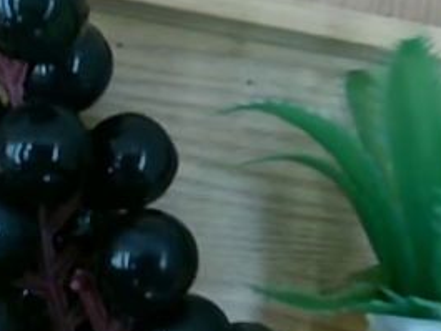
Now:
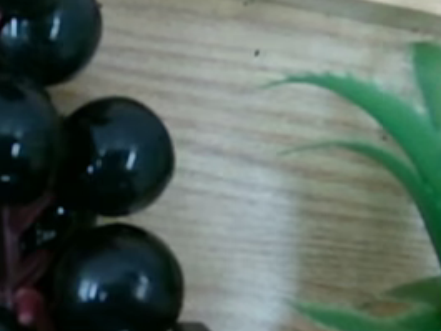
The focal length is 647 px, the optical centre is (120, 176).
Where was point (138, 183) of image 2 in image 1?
[149, 179]
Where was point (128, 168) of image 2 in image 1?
[140, 169]
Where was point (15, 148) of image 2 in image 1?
[55, 153]
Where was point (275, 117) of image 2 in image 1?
[265, 135]
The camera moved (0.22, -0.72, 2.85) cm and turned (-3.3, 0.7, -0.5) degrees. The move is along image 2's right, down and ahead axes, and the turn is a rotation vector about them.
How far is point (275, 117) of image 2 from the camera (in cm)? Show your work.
In image 1: (265, 135)
Lens distortion: small
Corrected for the turn = (265, 135) rotated by (3.3, -0.7, 0.5) degrees = (258, 99)
Parallax in y = 99 - 117 = -18 px
Pixels from centre = 99 - 176 = -77 px
Depth = (focal length * move down - pixels from centre * move ahead) / parallax = (647 * (-0.72) - (-77) * 2.85) / (-18) = (-465.84 - (-219.45)) / (-18) = -246.39 / (-18) = 13.7 cm
